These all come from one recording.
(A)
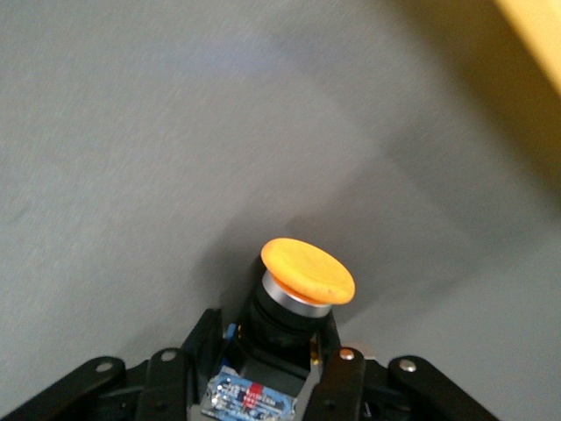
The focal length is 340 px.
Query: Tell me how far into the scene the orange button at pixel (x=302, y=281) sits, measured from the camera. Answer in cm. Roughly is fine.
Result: 12cm.
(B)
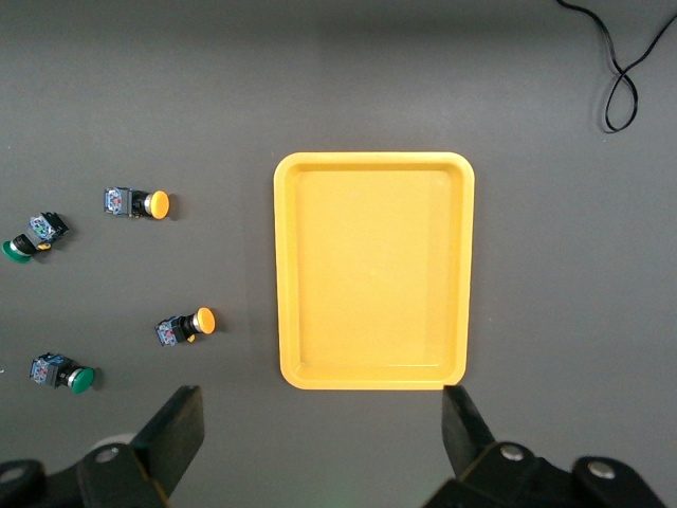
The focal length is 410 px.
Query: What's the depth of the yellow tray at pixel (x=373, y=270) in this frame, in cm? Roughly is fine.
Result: 59cm.
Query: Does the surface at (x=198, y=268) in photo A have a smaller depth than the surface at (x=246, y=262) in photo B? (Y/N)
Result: Y.
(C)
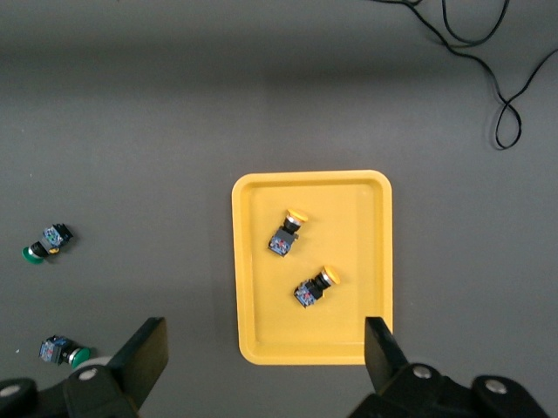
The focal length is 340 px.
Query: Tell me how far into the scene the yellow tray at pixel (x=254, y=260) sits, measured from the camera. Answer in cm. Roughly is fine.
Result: 60cm.
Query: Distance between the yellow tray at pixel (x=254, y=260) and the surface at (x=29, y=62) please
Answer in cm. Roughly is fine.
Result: 54cm.
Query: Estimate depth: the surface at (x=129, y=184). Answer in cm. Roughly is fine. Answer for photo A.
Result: 14cm.
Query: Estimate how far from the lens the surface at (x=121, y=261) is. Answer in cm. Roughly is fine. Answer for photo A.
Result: 15cm.
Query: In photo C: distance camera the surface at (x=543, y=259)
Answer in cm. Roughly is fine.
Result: 57cm.
